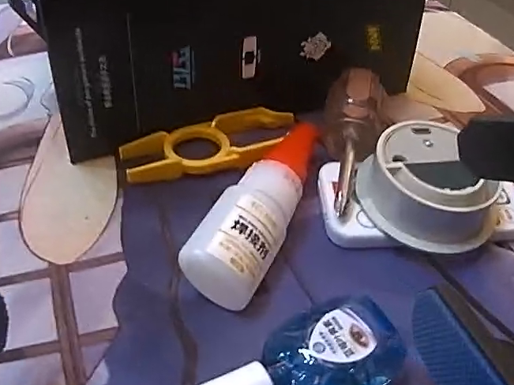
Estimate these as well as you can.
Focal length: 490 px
With left and right reversed by mistake, which of the white glue bottle seen at (242, 234) or the blue eye-drop bottle seen at (329, 360) would be picked as 'the one on the left'? The blue eye-drop bottle.
Reading the image from left to right, which do you come to first, the white glue bottle seen at (242, 234) or the blue eye-drop bottle seen at (329, 360)? The white glue bottle.
